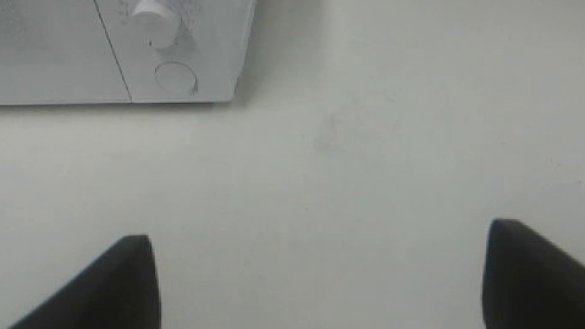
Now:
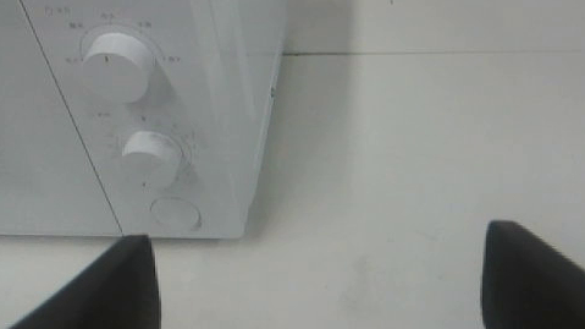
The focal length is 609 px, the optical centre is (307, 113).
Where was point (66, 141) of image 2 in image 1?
[84, 10]
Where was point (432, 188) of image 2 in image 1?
[392, 66]
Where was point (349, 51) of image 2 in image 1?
out of view
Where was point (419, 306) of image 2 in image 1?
[378, 146]
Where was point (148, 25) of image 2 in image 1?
out of view
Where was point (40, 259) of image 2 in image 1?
[63, 121]
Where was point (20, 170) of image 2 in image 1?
[45, 40]
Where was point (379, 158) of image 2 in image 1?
[348, 45]
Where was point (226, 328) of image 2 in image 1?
[220, 164]
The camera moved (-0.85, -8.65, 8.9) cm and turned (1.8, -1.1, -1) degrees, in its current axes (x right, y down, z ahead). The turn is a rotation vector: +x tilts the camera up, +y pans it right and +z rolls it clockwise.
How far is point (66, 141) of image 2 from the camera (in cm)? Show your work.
In image 1: (84, 10)
Lens distortion: small
Without the rotation = (84, 10) rotated by (-1.8, 1.1, 1) degrees = (100, 26)
Disparity in y = 26 - 141 = -115 px
Pixels from centre = 26 - 113 = -87 px
Depth = (focal length * move down - pixels from centre * move ahead) / disparity = (609 * (-8.65) - (-87) * 8.9) / (-115) = (-5267.85 - (-774.3)) / (-115) = -4493.55 / (-115) = 39.1 cm
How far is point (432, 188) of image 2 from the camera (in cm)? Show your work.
In image 1: (392, 66)
Lens distortion: small
Without the rotation = (392, 66) rotated by (-1.8, 1.1, 1) degrees = (404, 87)
Disparity in y = 87 - 188 = -101 px
Pixels from centre = 87 - 113 = -26 px
Depth = (focal length * move down - pixels from centre * move ahead) / disparity = (609 * (-8.65) - (-26) * 8.9) / (-101) = (-5267.85 - (-231.4)) / (-101) = -5036.45 / (-101) = 49.9 cm
